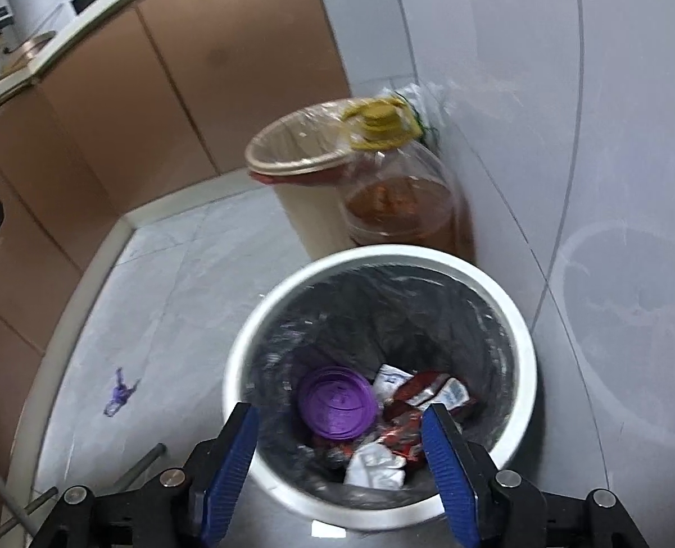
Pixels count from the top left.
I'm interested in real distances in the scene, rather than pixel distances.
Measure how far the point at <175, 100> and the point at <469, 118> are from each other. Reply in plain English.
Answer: Straight-line distance, the point at <175, 100> to the point at <469, 118>: 836 mm.
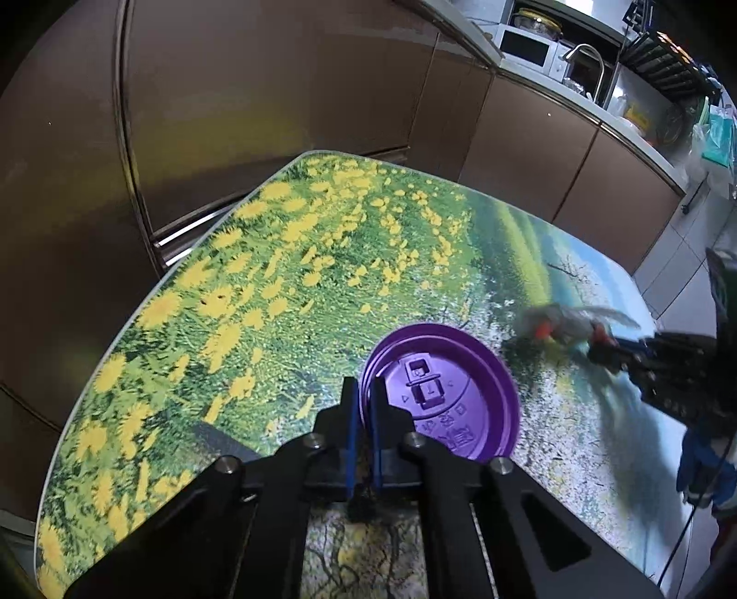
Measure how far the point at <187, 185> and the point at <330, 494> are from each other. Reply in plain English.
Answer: Straight-line distance, the point at <187, 185> to the point at <330, 494>: 308 mm.
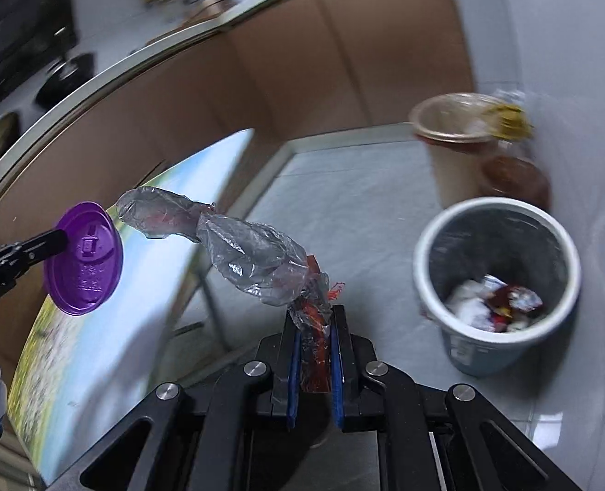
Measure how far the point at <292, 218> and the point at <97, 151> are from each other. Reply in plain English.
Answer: Straight-line distance, the point at <292, 218> to the point at <97, 151>: 721 mm.
